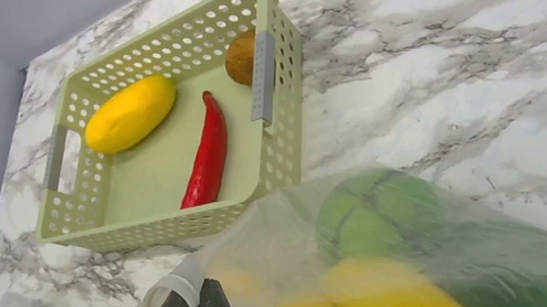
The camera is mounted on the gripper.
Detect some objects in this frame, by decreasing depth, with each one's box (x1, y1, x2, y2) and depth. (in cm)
- yellow mango: [85, 75, 176, 154], 54.6 cm
- red chili pepper: [181, 91, 228, 209], 48.0 cm
- brown kiwi: [225, 29, 255, 86], 46.8 cm

